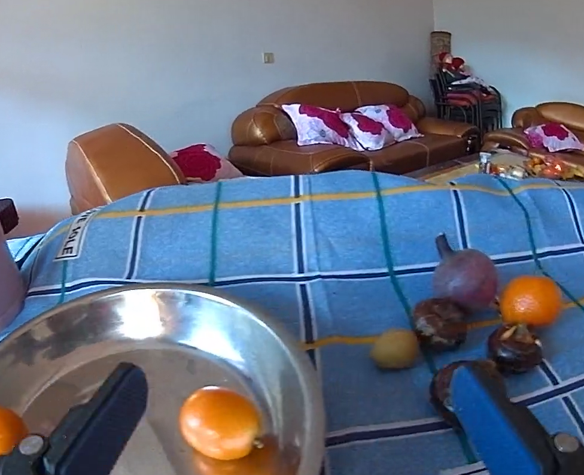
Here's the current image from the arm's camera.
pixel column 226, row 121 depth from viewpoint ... 2607 millimetres.
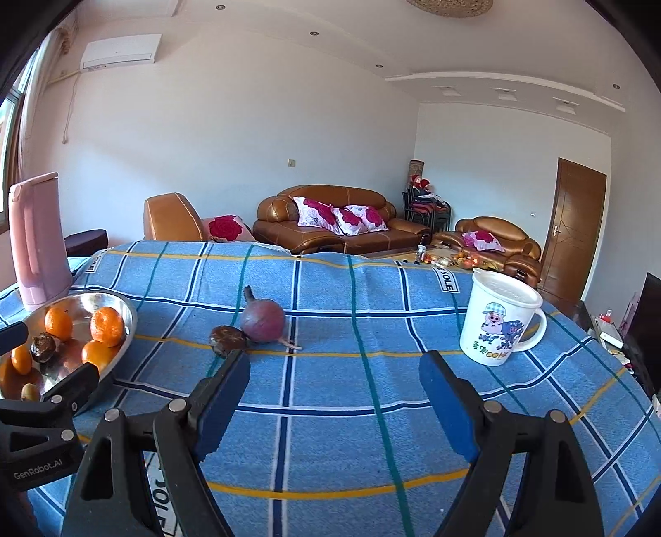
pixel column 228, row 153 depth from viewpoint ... 2158 millimetres.
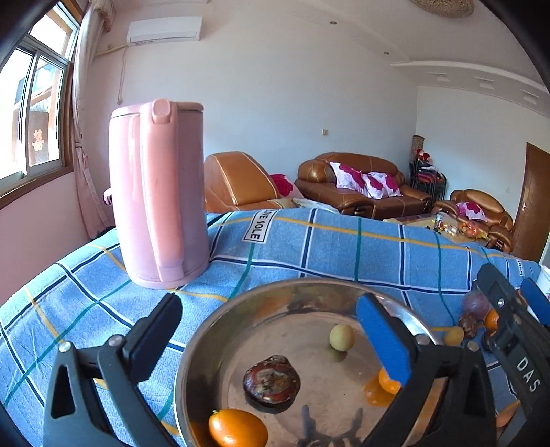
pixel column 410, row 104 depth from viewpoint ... 2942 millimetres.
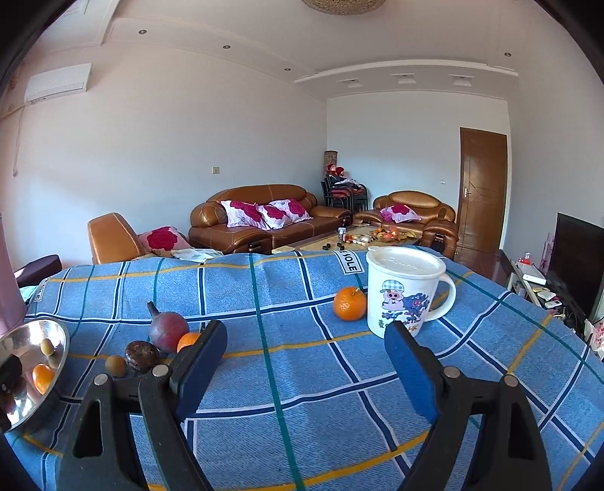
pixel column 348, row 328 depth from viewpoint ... 292 millimetres.
